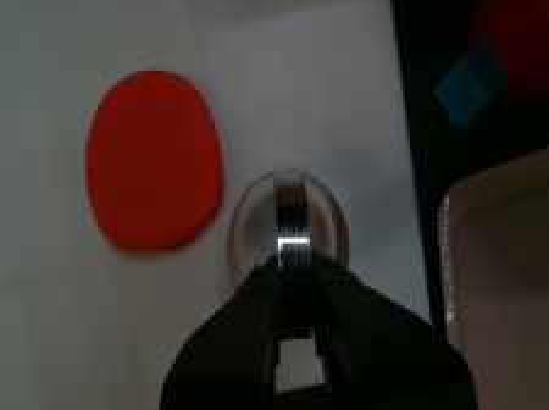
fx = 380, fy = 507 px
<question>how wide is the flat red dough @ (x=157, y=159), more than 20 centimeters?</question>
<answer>no</answer>
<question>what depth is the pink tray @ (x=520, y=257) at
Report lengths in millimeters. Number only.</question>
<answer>236</answer>
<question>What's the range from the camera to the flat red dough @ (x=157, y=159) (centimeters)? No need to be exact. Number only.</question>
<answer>22</answer>
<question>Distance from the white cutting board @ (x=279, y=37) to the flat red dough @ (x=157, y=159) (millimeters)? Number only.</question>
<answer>87</answer>
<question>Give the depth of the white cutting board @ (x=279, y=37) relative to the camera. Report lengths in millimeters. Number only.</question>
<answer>217</answer>
